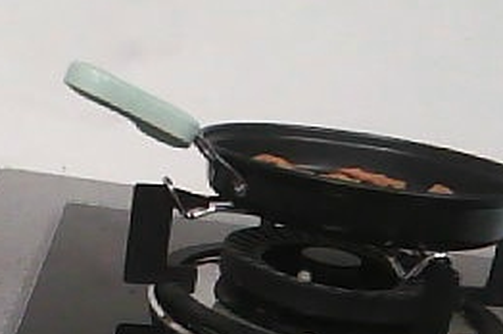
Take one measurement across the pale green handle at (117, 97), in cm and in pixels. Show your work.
Real span ≈ 6.2 cm
Edge pixels: (67, 71), (194, 138)
Span in pixels = √((194 − 67)² + (138 − 71)²) = 144 px
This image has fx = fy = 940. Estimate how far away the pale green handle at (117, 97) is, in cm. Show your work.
Distance from the camera = focal length × real span / span in pixels = 940 × 6.2 / 144 = 40.5 cm
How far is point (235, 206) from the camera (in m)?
0.434
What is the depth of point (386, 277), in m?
0.434
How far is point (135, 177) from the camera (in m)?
0.743
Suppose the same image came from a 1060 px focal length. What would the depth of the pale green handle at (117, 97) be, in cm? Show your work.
Distance from the camera = focal length × real span / span in pixels = 1060 × 6.2 / 144 = 45.6 cm
